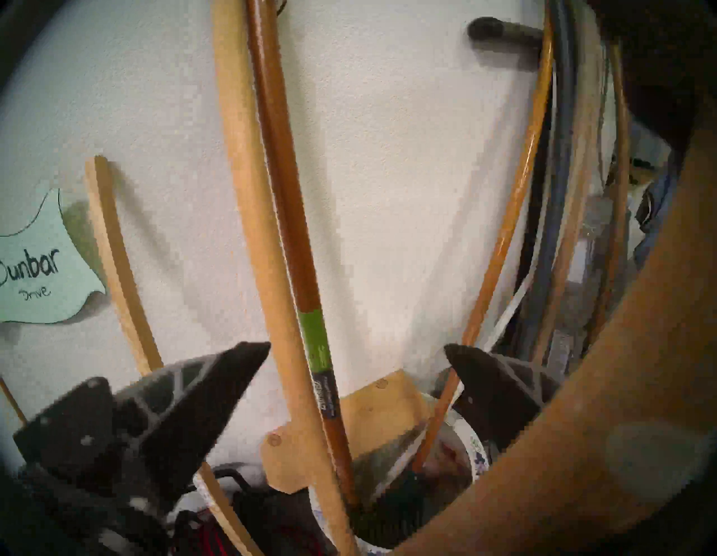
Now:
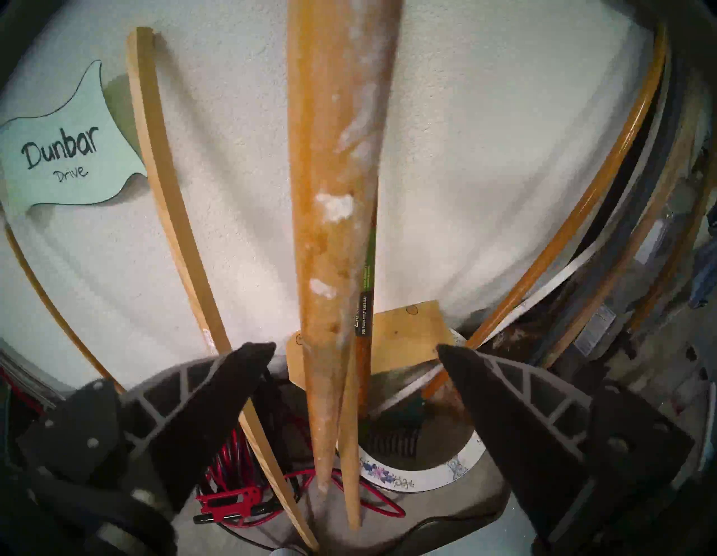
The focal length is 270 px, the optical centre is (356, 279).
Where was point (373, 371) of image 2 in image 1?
[354, 455]
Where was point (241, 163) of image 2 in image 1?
[194, 270]
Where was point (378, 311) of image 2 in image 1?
[344, 394]
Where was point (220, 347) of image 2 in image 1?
hidden
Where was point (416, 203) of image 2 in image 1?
[359, 281]
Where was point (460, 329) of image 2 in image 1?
[431, 390]
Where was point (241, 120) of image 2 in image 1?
[191, 234]
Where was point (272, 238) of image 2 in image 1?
[230, 336]
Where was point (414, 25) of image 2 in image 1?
[325, 139]
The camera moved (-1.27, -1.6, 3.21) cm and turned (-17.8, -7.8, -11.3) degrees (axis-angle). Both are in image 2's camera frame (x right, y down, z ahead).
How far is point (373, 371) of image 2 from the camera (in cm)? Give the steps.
Same point in image 1: (354, 455)
Lens distortion: too large to triangulate
Depth ≈ 57.3 cm
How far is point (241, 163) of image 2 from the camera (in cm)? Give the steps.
Same point in image 1: (194, 270)
Lens distortion: too large to triangulate
Depth ≈ 31.3 cm
